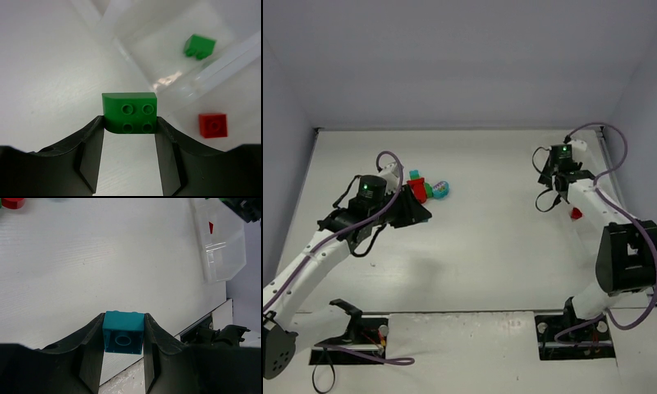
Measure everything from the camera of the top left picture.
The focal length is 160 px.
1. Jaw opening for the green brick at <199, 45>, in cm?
3.8 centimetres.
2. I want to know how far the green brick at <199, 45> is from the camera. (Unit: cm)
21.0 centimetres.
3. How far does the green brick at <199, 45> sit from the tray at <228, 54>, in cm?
5.1 centimetres.
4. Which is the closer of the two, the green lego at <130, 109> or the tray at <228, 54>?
The green lego.
